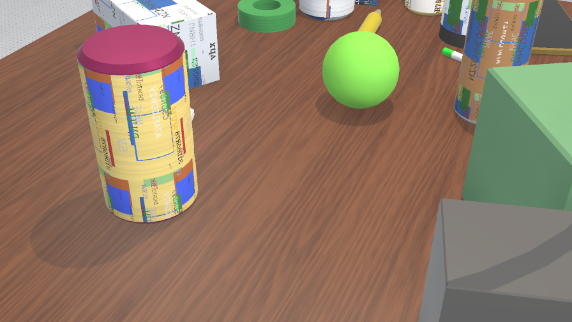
**Please report how much more distance separates the camera from the ball located at (361, 69) than from pixel (504, 168). I need it in inches. A rough figure will do. Answer in JSON.**
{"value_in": 5}

**Please report how much more distance separates the camera from pixel (369, 60) than from the can located at (140, 121). I need it in inches. A rough figure will do. Answer in JSON.**
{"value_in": 5}

**Please report how much more distance separates the camera from pixel (489, 15) than from pixel (498, 307). I need it in inches. A rough figure will do. Answer in JSON.**
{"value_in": 9}

**For this image, determine the depth of pixel (417, 114). I need it in inches. A rough figure will do. Answer in JSON.**
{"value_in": 23}

**Between pixel (478, 250) and pixel (381, 102), which is nearer the lens? Answer in JSON.**
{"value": "pixel (478, 250)"}

**Roughly how far is pixel (498, 307) from pixel (504, 168) in the actual scene in inches? A rough figure will do. Answer in JSON.**
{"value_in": 6}

**Based on this photo, what's the distance between the ball located at (361, 69) and pixel (417, 114) in inches? A rough figure will do. Answer in JSON.**
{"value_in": 3}

**If you stretched a string from pixel (381, 102) straight to the can located at (140, 121), how long would it be in inches? A rough figure will do. Answer in JSON.**
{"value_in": 10}

